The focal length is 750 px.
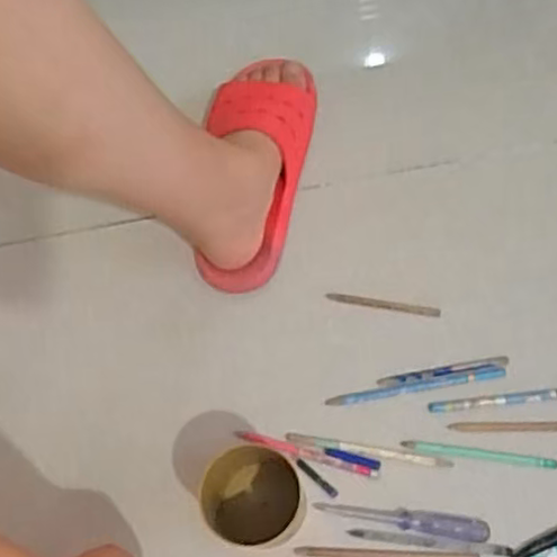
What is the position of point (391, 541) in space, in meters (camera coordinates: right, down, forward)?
(0.097, 0.227, 0.622)

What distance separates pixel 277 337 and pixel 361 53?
0.333 m

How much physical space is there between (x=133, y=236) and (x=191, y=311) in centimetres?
9.7

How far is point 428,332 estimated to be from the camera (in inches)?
27.24

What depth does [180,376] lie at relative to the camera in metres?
0.702

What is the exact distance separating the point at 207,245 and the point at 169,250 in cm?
8.8

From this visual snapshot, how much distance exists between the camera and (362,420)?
0.662 metres

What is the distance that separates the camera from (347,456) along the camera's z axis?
0.651 metres

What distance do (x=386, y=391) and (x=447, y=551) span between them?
15.1cm

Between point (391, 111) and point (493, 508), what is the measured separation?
0.414 metres

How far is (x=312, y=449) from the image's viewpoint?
2.151 ft

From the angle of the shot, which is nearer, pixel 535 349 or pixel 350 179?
pixel 535 349

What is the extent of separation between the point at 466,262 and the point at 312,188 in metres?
0.170

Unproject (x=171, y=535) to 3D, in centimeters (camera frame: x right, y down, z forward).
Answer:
(-9.3, 22.3, 64.2)

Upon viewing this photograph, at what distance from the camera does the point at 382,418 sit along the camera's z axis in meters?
0.663

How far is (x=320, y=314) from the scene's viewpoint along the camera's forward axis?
70.6cm

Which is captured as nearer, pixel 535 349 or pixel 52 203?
pixel 535 349

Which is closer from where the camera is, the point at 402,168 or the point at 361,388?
the point at 361,388

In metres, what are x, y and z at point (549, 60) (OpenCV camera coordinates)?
(0.292, -0.234, 0.805)

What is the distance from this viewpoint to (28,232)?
76.3 cm

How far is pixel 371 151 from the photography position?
769mm
